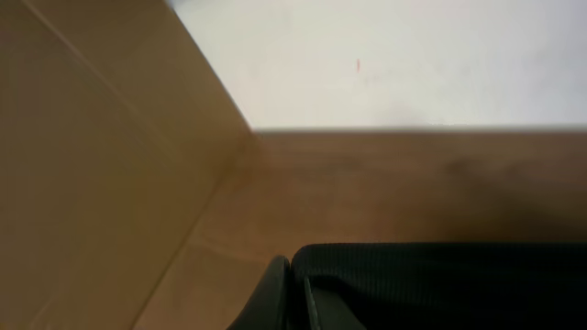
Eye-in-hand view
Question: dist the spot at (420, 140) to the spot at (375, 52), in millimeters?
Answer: 219 mm

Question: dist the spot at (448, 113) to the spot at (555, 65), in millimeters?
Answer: 164 mm

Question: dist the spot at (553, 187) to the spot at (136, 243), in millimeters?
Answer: 745 mm

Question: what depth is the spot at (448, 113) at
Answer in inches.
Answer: 22.1 in

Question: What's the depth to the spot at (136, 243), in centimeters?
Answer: 58.5 cm

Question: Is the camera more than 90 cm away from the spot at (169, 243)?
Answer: no

